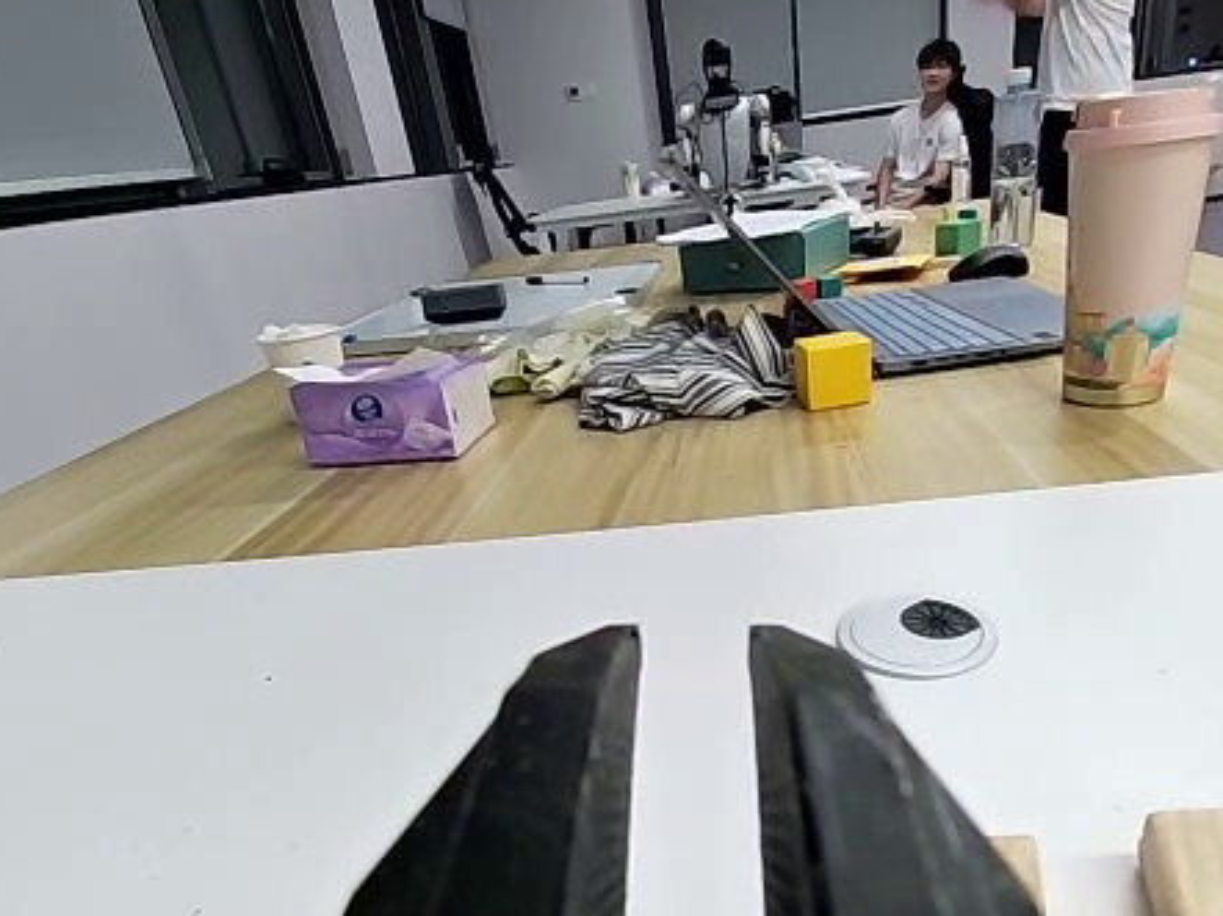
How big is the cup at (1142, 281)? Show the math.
Physical span ≈ 17.1 cm
Endpoints: (1141, 403), (1144, 96)
Span in the image = √((1144 − 1141)² + (403 − 96)²) = 307 px
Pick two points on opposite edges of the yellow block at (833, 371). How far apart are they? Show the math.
Physical span ≈ 5.3 cm
Endpoints: (798, 375), (870, 367)
Span in the image = √((870 − 798)² + (375 − 367)²) = 72 px
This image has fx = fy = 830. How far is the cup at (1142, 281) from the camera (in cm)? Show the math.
Depth = focal length × physical span / span in the image = 830 × 17.1 / 307 = 46.2 cm
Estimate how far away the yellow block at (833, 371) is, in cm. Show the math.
Depth = focal length × physical span / span in the image = 830 × 5.3 / 72 = 61.1 cm
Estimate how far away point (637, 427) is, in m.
0.61
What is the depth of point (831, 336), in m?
0.61
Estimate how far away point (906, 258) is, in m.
1.04
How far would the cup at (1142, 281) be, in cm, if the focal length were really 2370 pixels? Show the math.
Depth = focal length × physical span / span in the image = 2370 × 17.1 / 307 = 132.0 cm
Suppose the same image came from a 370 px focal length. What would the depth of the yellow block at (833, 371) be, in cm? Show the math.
Depth = focal length × physical span / span in the image = 370 × 5.3 / 72 = 27.2 cm
